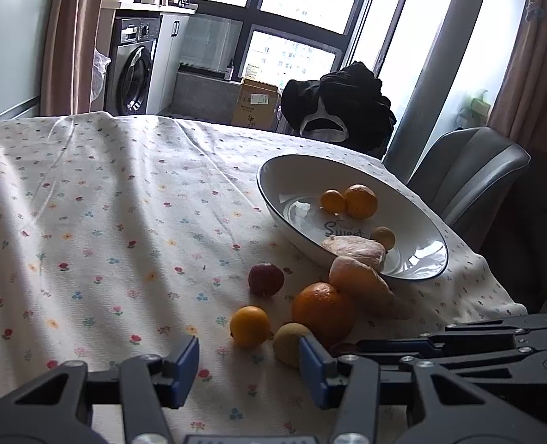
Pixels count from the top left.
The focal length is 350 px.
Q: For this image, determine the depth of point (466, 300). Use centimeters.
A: Estimated at 33.8 cm.
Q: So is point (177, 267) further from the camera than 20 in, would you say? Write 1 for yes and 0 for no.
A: 0
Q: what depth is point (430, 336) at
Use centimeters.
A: 19.2 cm from the camera.
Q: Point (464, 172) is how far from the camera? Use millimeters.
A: Estimated at 1121 mm.
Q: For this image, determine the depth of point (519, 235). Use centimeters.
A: Around 116.1 cm.
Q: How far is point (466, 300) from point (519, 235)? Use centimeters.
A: 115.3 cm
